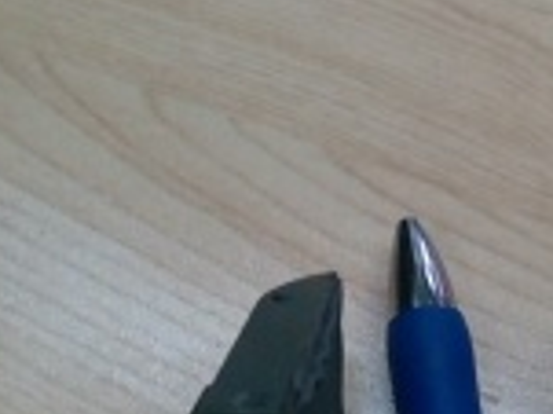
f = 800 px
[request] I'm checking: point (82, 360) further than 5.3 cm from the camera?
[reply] Yes.
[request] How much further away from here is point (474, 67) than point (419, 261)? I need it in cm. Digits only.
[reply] 2.7
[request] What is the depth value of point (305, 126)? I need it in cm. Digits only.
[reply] 13.7
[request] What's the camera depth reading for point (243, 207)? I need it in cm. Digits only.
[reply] 13.0
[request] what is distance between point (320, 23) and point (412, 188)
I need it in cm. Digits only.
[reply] 3.9
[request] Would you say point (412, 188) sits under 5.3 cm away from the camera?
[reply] No.
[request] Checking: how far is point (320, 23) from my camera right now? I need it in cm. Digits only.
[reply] 14.9
